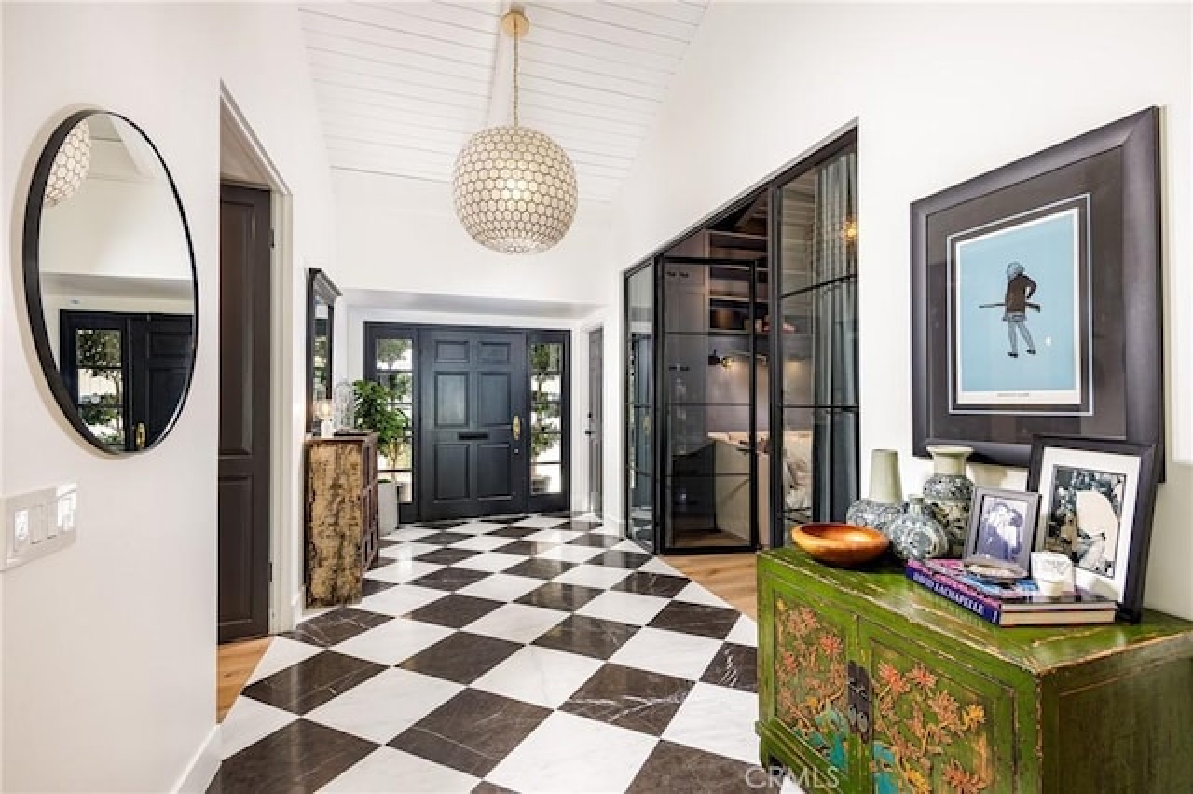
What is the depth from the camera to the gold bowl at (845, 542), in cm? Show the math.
Edges: (792, 541), (889, 548)
Actual span across the line of sight ≈ 28.2 cm
Span in pixels = √((889 − 792)² + (548 − 541)²) = 97 px
Focal length ≈ 570 px
Depth = focal length × actual span / span in pixels = 570 × 28.2 / 97 = 165.7 cm
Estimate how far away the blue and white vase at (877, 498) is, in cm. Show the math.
Edges: (896, 450), (865, 527)
Actual span across the line of sight ≈ 26.5 cm
Span in pixels = √((896 − 865)² + (527 − 450)²) = 83 px
Depth = focal length × actual span / span in pixels = 570 × 26.5 / 83 = 182.0 cm
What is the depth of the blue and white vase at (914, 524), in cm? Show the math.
Edges: (917, 496), (917, 559)
Actual span across the line of sight ≈ 18.0 cm
Span in pixels = 559 − 496 = 63 px
Depth = focal length × actual span / span in pixels = 570 × 18.0 / 63 = 162.9 cm
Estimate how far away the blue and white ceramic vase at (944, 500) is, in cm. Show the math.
Edges: (961, 446), (948, 556)
Actual span across the line of sight ≈ 32.4 cm
Span in pixels = √((961 − 948)² + (556 − 446)²) = 111 px
Depth = focal length × actual span / span in pixels = 570 × 32.4 / 111 = 166.4 cm
